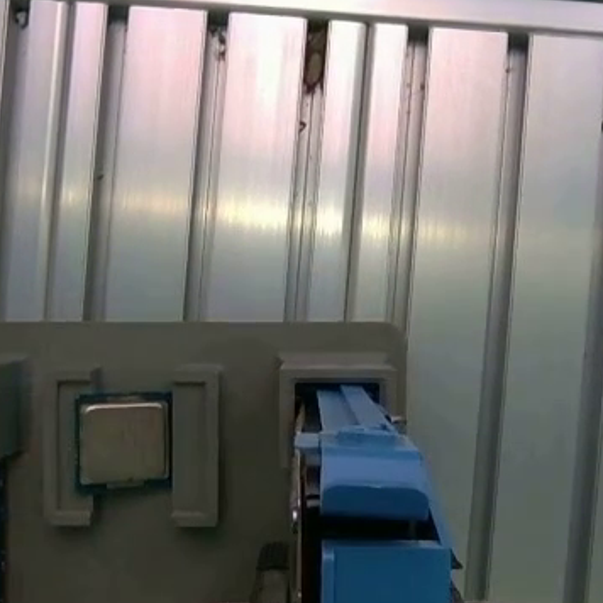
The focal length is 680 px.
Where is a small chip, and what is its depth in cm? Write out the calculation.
Position in the image: (124, 431)
Edge pixels: (78, 442), (168, 442)
Size in the image = 168 - 78 = 90 px
Actual size ≈ 3.3 cm
Distance = focal length × actual size / size in the image = 680 × 3.3 / 90 = 24.9 cm
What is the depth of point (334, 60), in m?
0.27
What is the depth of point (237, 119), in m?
0.27
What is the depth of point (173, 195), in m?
0.27
